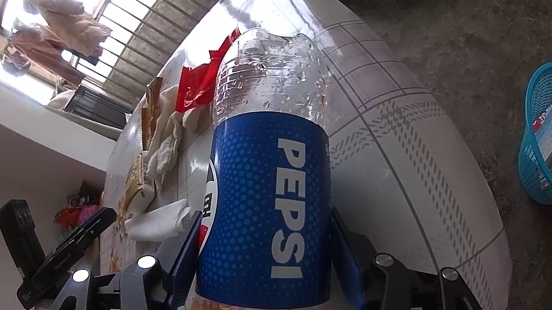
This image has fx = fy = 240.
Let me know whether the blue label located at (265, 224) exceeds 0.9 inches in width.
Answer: yes
